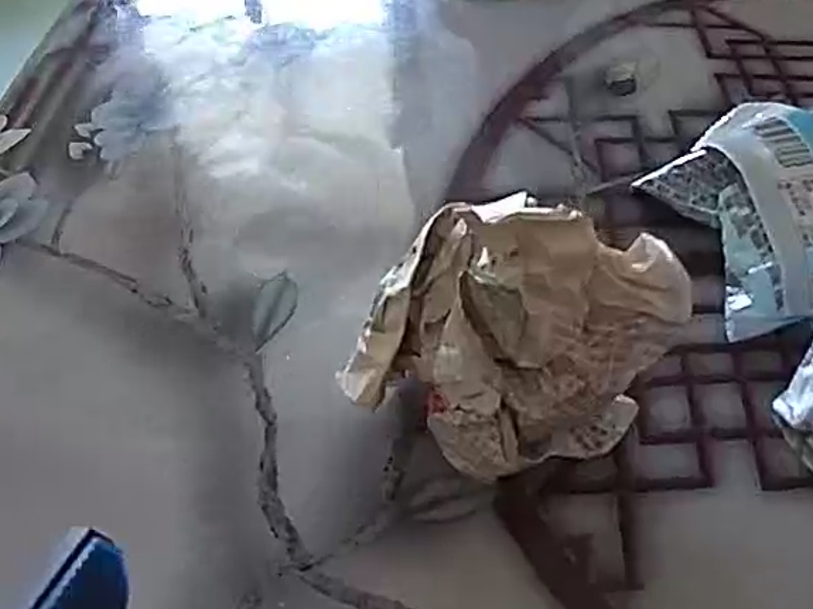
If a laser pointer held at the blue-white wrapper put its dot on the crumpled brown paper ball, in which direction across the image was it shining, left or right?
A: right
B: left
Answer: B
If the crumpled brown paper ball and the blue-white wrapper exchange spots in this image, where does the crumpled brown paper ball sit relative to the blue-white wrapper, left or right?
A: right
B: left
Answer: A
